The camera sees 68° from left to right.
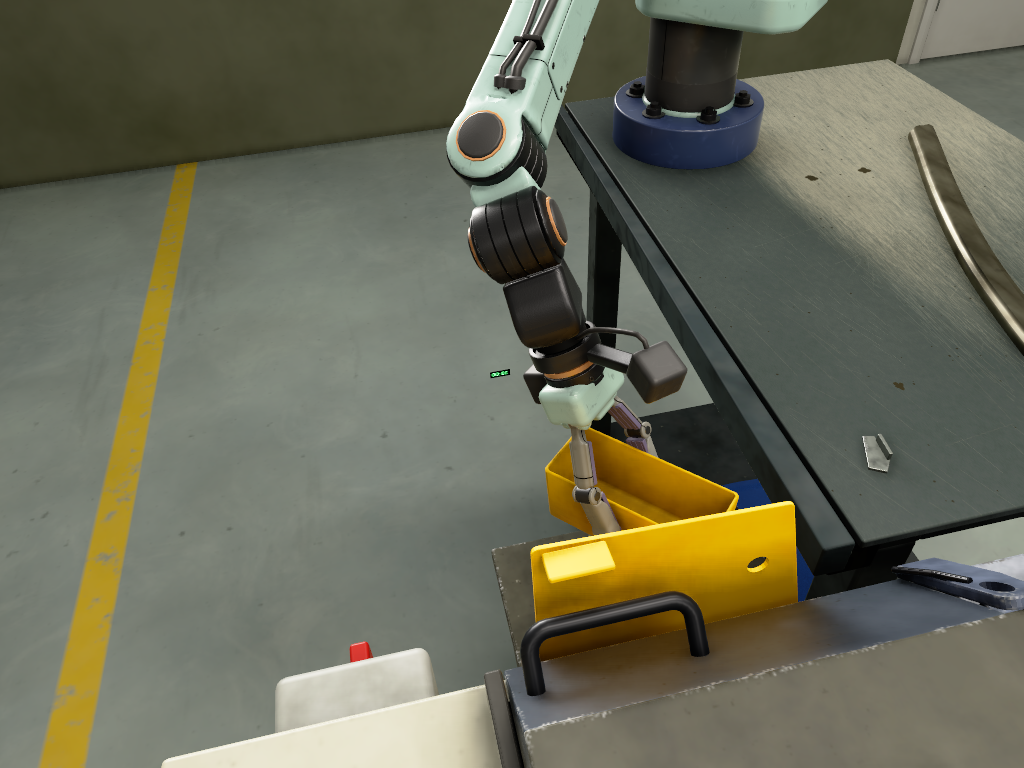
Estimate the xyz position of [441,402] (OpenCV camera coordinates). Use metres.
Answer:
(-0.172, 0.045, 1.864)

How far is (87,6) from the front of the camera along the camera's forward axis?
248.1cm

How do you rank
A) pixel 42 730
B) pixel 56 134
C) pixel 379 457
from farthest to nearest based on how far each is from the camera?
pixel 56 134 → pixel 379 457 → pixel 42 730

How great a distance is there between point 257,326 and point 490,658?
1.199 meters

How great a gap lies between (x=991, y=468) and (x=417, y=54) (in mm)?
2697

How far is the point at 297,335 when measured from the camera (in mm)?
2084

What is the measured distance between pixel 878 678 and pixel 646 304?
1.800 m

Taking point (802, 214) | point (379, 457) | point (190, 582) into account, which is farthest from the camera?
point (379, 457)

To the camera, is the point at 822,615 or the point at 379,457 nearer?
the point at 822,615

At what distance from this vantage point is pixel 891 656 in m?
0.370

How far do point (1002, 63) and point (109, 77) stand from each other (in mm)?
3527

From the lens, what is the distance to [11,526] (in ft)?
5.388

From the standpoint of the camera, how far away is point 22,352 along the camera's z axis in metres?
2.084

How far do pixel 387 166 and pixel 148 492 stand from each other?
5.083ft

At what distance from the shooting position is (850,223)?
75.4cm

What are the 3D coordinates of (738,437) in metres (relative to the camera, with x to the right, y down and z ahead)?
(0.173, 0.041, 0.582)

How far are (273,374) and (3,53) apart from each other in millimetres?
1601

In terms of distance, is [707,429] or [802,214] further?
[707,429]

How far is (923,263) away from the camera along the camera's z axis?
2.294 ft

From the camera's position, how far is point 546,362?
475 mm

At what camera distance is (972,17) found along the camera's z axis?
10.507 feet

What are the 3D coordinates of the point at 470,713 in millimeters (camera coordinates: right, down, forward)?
(-23, 184, 426)

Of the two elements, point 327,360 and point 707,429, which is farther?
point 327,360
